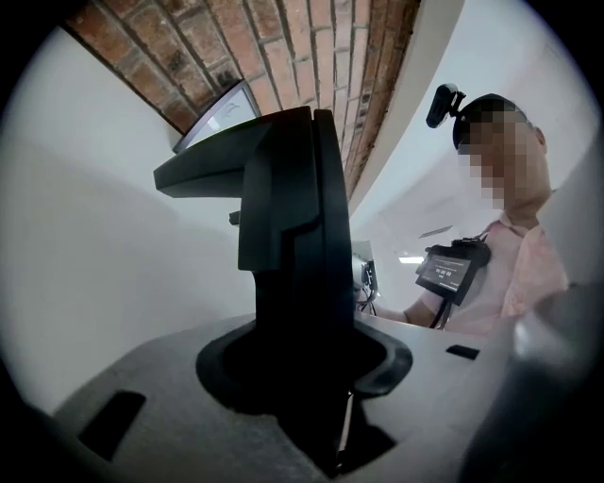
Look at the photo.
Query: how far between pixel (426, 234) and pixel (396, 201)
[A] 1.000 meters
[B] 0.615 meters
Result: A
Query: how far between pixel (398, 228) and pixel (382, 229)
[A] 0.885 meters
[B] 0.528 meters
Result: B
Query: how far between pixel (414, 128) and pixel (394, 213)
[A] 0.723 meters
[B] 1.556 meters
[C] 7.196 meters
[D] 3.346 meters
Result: D
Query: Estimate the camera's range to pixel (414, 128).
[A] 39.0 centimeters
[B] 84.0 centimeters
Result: A
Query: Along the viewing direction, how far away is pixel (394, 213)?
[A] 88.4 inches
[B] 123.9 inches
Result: B
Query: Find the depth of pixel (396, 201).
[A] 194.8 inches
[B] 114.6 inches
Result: B
